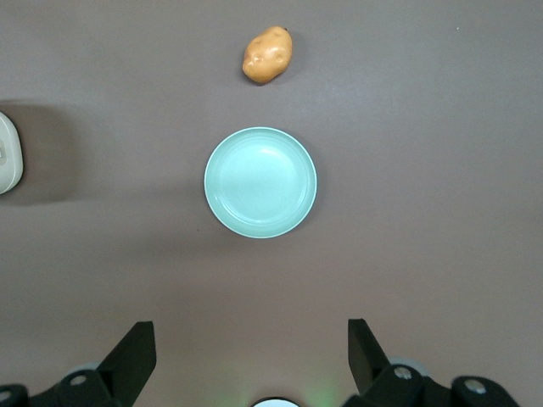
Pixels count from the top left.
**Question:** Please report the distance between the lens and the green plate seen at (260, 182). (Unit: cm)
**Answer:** 58.8

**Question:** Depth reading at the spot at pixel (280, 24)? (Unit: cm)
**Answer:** 54.2

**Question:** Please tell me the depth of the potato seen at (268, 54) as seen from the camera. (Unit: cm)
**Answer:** 50.5

